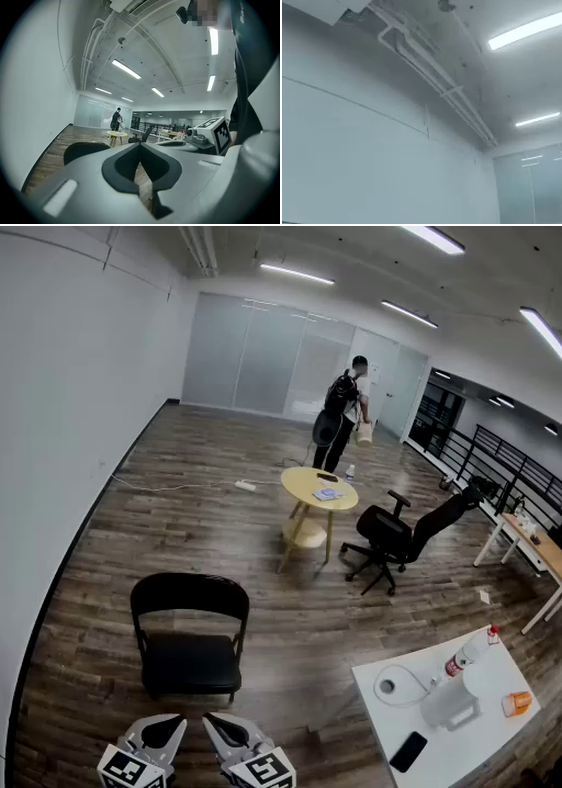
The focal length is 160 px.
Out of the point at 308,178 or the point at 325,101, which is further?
the point at 325,101

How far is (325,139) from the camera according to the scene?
1114mm

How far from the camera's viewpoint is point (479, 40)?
301.3cm

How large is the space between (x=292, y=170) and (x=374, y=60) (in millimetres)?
1640

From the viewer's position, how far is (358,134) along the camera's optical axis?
4.589 feet

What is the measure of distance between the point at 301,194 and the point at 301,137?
41.4 cm

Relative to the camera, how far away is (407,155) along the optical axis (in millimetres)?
1873

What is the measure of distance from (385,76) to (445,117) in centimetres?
153.8

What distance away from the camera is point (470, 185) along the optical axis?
10.756 ft

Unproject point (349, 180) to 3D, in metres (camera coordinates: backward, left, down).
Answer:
(-1.120, 0.570, 0.511)

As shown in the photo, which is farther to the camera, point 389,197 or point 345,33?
point 345,33

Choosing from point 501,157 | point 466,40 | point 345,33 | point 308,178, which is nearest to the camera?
point 308,178

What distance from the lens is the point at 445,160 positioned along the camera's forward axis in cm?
264.8

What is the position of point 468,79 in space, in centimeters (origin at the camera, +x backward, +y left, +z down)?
(-390.3, -103.0, -74.5)

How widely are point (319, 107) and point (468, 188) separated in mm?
3116

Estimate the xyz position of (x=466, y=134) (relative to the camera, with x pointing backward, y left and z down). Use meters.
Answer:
(-4.038, -1.078, 0.509)

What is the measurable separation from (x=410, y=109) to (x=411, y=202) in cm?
121.3

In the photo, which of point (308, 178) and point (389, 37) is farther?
point (389, 37)

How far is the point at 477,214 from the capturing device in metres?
3.161

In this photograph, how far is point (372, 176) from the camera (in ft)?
4.333

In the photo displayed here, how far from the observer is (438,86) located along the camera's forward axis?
2.486 meters

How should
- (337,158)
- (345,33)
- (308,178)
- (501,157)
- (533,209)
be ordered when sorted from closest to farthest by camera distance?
(308,178)
(337,158)
(345,33)
(533,209)
(501,157)

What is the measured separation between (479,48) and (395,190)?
2090 mm
